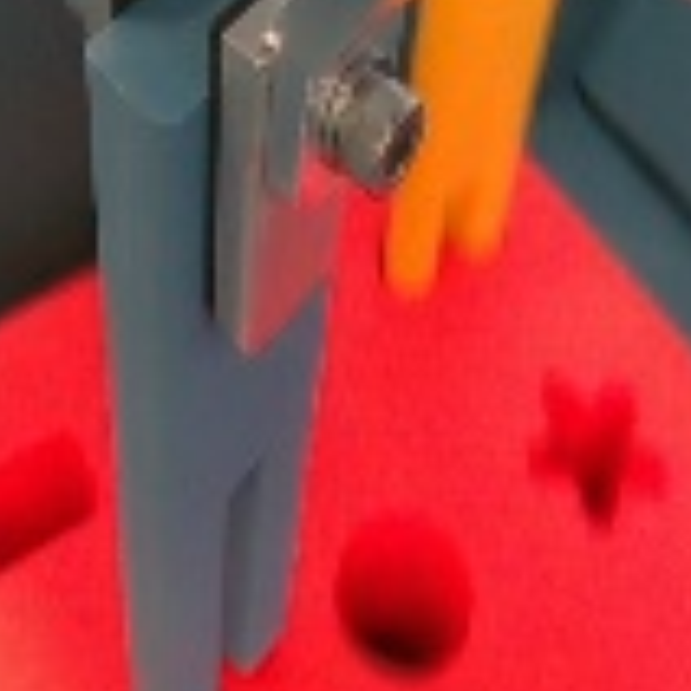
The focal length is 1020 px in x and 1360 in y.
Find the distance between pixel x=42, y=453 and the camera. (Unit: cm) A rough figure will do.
Pixel x=42, y=453 sits about 28 cm away.

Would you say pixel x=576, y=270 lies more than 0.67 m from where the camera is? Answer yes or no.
no

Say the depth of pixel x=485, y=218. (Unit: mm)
Approximately 320 mm.

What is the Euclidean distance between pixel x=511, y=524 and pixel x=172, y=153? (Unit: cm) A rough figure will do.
About 17 cm, straight-line.

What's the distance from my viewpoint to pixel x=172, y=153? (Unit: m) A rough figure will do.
0.13 m or so.

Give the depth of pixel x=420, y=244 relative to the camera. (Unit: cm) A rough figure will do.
I'd estimate 31 cm.

